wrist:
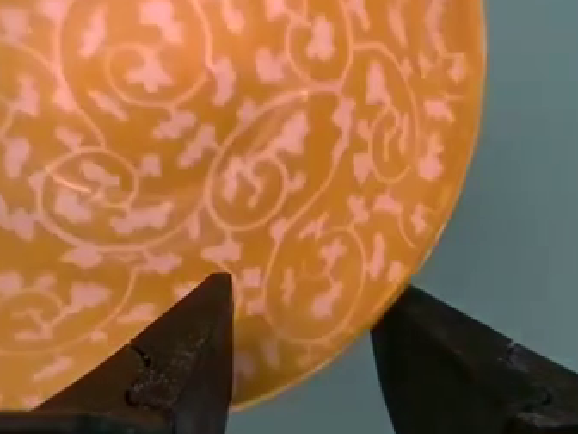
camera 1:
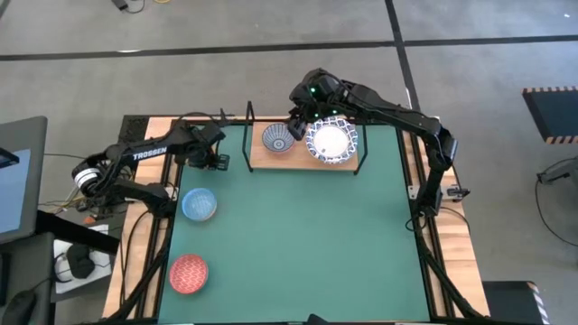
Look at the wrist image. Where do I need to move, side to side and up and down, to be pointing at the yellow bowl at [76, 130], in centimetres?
left: 5.1, up: 2.7

